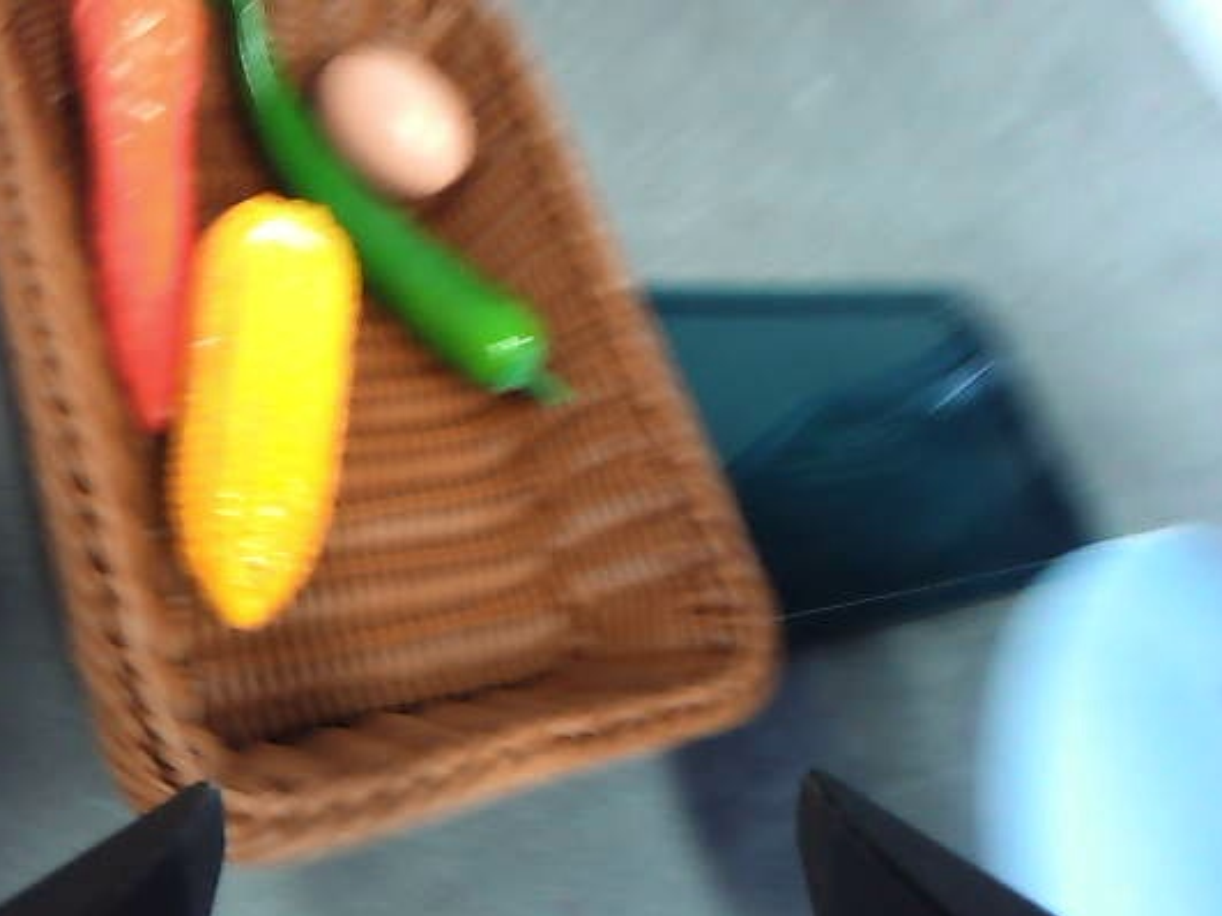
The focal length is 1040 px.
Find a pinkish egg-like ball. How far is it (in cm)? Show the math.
Location: (394, 118)
Opposite edges: (337, 56), (459, 178)
Size in pixels = sqrt((459 - 337)**2 + (178 - 56)**2) = 173 px
Actual size ~ 6.0 cm
Distance from the camera = focal length * actual size / size in pixels = 1040 * 6.0 / 173 = 36.1 cm
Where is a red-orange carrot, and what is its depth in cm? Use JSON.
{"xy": [141, 164], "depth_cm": 31.3}
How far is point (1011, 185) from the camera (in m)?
0.645
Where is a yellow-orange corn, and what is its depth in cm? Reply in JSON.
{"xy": [261, 403], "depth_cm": 29.2}
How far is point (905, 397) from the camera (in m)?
0.507
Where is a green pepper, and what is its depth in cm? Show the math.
Location: (394, 242)
Opposite edges: (233, 52), (538, 400)
Size in pixels = sqrt((538 - 233)**2 + (400 - 52)**2) = 463 px
Actual size ~ 15.6 cm
Distance from the camera = focal length * actual size / size in pixels = 1040 * 15.6 / 463 = 35.0 cm
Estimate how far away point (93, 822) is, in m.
0.284
